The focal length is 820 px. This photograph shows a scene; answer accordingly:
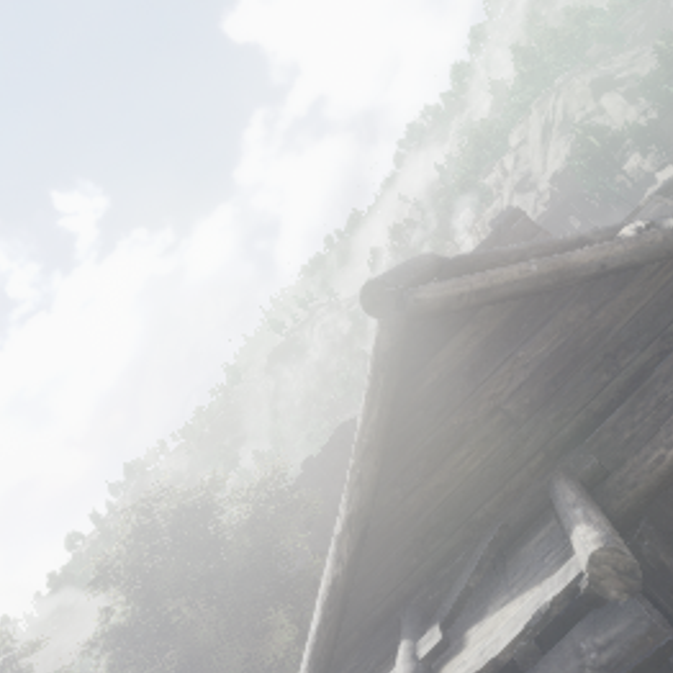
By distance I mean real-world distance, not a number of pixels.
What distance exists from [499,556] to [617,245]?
3607mm

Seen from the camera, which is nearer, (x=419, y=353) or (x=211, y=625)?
(x=419, y=353)

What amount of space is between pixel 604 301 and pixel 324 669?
530cm

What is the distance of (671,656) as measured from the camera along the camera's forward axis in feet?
24.4

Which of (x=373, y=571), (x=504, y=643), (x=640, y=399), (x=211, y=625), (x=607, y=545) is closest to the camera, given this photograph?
(x=607, y=545)

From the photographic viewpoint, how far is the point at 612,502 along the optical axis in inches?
373

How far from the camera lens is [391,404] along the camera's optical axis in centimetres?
992

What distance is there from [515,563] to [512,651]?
1.46 meters

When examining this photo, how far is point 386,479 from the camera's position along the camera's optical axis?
10145mm

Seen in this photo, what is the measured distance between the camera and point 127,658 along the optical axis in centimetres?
2864

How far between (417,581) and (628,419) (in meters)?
2.99

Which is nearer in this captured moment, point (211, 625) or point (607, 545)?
point (607, 545)

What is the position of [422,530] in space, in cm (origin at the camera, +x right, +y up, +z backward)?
(93, -209, -1013)

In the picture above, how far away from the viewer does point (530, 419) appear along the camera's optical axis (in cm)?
979

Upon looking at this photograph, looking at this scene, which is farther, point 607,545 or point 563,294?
point 563,294

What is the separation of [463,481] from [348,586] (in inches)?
72.0

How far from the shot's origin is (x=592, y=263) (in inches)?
369

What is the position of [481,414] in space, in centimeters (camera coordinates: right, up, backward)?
(160, -78, -987)

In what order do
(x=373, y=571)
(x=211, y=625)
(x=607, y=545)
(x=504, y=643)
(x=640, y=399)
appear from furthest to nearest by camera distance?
(x=211, y=625) → (x=373, y=571) → (x=640, y=399) → (x=504, y=643) → (x=607, y=545)

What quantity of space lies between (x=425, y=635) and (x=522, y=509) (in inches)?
66.6

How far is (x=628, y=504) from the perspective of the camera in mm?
9450

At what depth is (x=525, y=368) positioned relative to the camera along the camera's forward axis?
383 inches

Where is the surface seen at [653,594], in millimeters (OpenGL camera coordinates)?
(3124, -2450, -9256)
